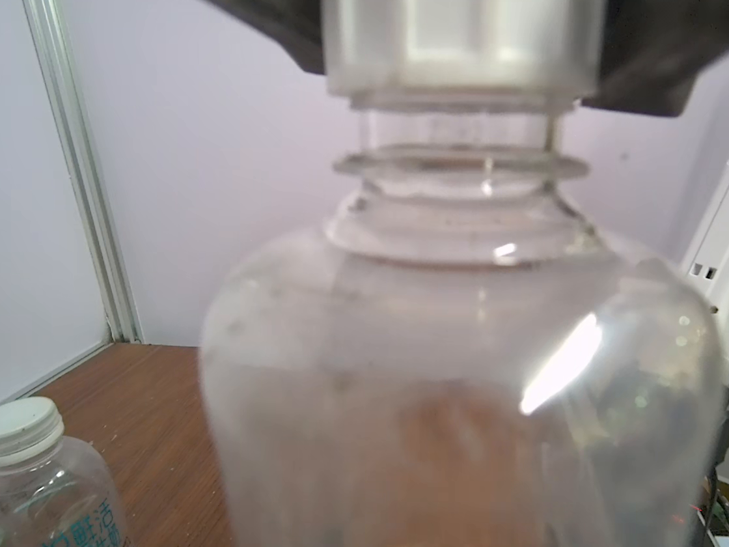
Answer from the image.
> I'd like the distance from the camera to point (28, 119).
approximately 62.9 cm
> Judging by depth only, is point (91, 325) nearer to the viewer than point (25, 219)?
no
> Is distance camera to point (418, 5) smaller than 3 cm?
no
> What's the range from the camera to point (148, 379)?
approximately 64.8 cm
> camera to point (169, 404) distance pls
approximately 58.8 cm
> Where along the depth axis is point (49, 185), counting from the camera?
approximately 65.8 cm
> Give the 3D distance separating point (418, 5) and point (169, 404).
approximately 60.6 cm
